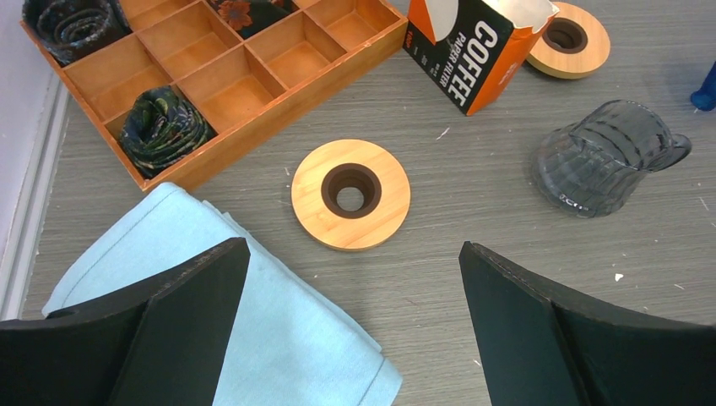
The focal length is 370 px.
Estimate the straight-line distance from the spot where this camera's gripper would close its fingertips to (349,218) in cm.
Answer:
20.9

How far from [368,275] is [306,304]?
0.272 ft

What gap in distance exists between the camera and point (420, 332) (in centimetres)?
34.8

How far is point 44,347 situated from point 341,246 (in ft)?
0.974

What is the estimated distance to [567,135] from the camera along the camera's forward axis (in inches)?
14.15

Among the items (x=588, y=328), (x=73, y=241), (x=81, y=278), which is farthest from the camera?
(x=73, y=241)

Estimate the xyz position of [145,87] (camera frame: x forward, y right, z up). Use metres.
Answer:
(0.422, -0.247, 0.137)

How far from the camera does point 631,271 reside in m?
0.383

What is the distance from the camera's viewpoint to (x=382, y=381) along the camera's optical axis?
28.1cm

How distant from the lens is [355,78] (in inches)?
17.52

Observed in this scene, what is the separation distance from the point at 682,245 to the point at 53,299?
0.620 m

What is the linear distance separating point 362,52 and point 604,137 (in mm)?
269

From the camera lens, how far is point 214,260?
11.6 centimetres

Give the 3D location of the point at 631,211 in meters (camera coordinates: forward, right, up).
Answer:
(0.410, 0.310, -0.006)

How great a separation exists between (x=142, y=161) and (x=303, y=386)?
0.255m

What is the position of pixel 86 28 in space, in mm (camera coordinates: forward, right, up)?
(390, -293, 191)

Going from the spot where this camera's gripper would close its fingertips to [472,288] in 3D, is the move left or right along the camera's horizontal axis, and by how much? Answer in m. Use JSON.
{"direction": "right", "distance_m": 0.045}

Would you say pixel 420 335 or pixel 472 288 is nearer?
pixel 472 288

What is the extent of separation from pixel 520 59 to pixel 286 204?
283mm

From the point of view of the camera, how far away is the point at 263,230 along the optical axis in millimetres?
375

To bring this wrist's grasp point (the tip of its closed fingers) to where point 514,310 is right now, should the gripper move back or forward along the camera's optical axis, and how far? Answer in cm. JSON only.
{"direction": "back", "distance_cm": 5.1}

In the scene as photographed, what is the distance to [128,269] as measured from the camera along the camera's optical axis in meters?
0.297

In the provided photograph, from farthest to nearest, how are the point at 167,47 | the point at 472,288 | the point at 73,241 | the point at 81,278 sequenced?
the point at 167,47 > the point at 73,241 > the point at 81,278 > the point at 472,288

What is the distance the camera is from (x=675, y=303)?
374 millimetres

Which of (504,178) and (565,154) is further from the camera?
(504,178)

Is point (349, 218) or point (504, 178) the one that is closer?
point (349, 218)

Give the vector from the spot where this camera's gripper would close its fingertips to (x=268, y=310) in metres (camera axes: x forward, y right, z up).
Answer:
(0.147, -0.070, -0.068)
